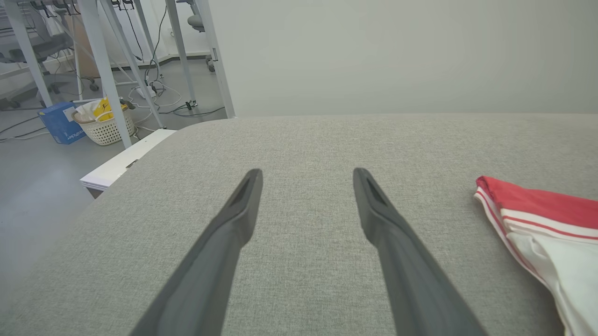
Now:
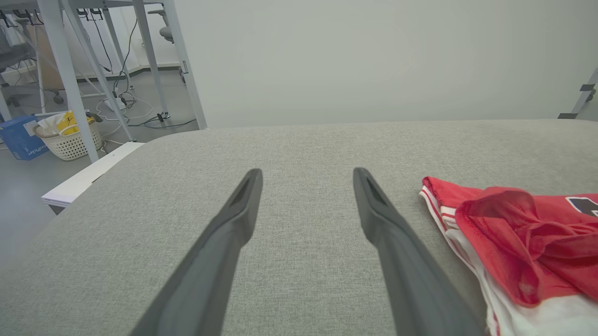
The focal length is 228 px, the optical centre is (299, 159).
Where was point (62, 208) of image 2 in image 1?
[100, 191]
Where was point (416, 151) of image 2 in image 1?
[465, 146]
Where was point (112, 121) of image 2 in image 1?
[144, 108]
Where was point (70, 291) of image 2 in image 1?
[109, 278]
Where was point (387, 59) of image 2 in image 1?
[428, 44]
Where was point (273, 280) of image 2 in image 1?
[313, 280]
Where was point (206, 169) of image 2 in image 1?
[239, 158]
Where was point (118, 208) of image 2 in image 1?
[154, 195]
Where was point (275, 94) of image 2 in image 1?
[305, 83]
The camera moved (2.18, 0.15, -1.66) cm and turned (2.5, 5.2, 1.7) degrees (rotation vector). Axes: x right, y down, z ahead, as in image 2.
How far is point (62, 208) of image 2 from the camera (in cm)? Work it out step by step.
In image 1: (100, 191)
Lens distortion: too large to triangulate
Estimated depth ≈ 63.4 cm
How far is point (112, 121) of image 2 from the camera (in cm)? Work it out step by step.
In image 1: (144, 108)
Lens distortion: small
Without the rotation = (144, 108) rotated by (-2.5, -5.2, -1.7) degrees = (112, 120)
Disparity in y = 120 − 121 = -1 px, too small to triangulate
Estimated depth ≈ 154.5 cm
